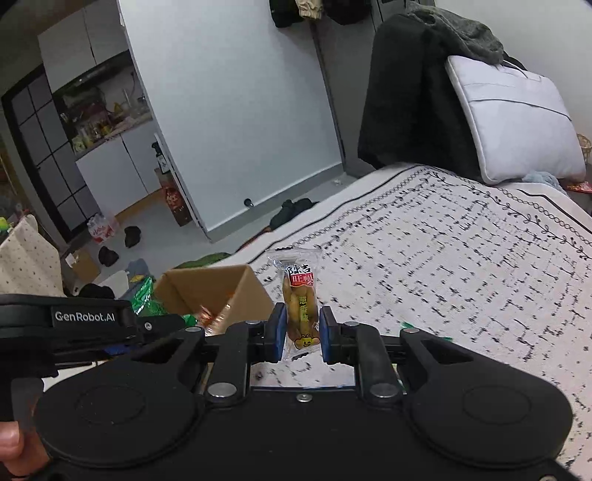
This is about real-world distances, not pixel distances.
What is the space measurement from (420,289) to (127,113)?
2.75 m

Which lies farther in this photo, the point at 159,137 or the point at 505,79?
the point at 159,137

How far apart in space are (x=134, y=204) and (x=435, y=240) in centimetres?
251.8

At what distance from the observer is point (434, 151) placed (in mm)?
510

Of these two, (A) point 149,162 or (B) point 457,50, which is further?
(A) point 149,162

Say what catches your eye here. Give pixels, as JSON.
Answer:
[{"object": "clear snack packet", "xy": [300, 296]}]

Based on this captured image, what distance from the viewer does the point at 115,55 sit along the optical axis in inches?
61.58

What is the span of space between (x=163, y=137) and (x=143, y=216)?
3.921 ft

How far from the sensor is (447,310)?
0.29 m

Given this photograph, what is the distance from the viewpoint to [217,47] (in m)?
1.02

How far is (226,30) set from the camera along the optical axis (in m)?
0.99

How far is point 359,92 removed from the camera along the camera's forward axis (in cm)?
122.4

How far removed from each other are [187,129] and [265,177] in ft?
1.65

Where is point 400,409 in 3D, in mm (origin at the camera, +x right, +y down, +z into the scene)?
(21, 36, 50)

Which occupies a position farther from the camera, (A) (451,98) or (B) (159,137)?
(B) (159,137)

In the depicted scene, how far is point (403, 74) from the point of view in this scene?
1.488 ft

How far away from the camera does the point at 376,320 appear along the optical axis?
31.8 cm

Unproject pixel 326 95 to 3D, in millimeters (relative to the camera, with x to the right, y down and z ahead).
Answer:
(129, -847, 1418)
